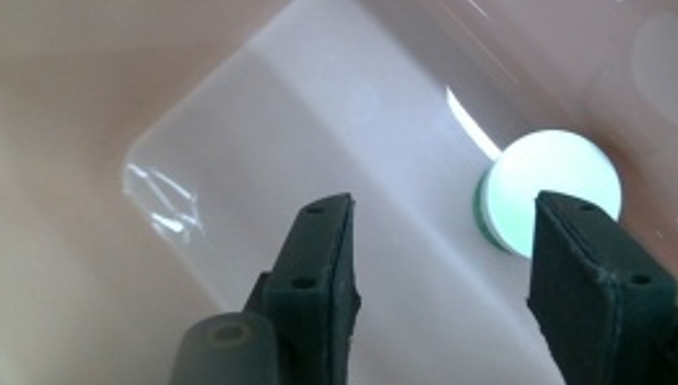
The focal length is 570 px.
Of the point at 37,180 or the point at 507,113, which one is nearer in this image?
the point at 37,180

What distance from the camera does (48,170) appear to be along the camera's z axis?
0.659ft

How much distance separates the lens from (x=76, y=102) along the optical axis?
0.200 meters

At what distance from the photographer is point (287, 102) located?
234mm

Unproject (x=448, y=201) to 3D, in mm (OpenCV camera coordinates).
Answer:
(44, 4, 221)

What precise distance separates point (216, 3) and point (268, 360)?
0.563 ft

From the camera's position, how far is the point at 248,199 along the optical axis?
0.232 meters

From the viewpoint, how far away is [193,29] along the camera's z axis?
0.694ft

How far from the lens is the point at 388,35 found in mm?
230

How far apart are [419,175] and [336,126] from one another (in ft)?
0.128

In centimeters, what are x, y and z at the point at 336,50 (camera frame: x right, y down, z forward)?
(0.0, -5.8, 23.3)

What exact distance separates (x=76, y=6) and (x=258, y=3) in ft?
0.241

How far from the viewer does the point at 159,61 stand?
213mm

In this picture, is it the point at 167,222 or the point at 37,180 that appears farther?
the point at 167,222

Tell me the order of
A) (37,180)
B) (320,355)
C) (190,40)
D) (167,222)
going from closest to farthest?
(320,355) → (37,180) → (190,40) → (167,222)

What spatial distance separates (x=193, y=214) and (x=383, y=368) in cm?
9.8

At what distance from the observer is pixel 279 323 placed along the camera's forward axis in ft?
0.245

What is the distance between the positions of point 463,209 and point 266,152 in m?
0.083

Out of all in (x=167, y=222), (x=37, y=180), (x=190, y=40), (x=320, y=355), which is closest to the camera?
(x=320, y=355)

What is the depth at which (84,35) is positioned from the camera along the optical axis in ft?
0.590

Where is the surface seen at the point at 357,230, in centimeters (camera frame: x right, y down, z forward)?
(0.8, 1.5, 22.5)

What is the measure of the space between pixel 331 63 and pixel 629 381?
0.184 meters

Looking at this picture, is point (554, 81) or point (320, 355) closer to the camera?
point (320, 355)
